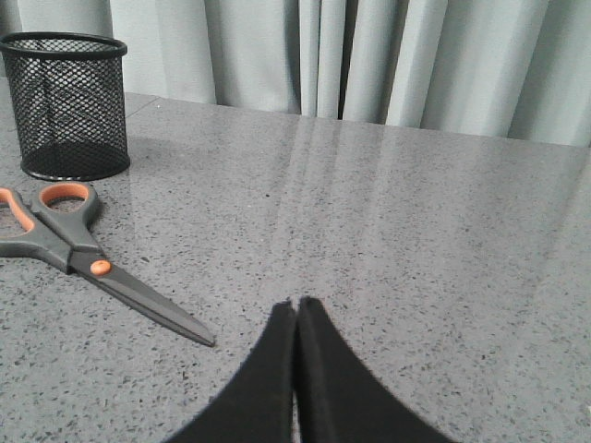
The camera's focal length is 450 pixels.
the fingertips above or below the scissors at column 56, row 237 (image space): below
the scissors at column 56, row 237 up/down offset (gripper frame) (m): down 0.036
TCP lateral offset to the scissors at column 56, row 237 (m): left 0.139
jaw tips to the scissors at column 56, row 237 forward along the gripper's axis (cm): 14.5
